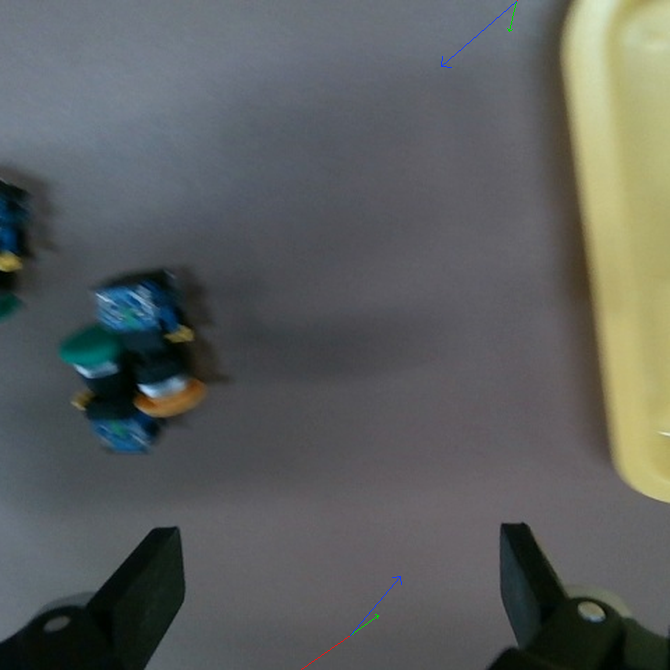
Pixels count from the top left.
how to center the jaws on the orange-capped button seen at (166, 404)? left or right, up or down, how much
Shift it 110 millimeters to the left and 4 millimeters up.
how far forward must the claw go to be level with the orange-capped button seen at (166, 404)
Approx. 150 millimeters.
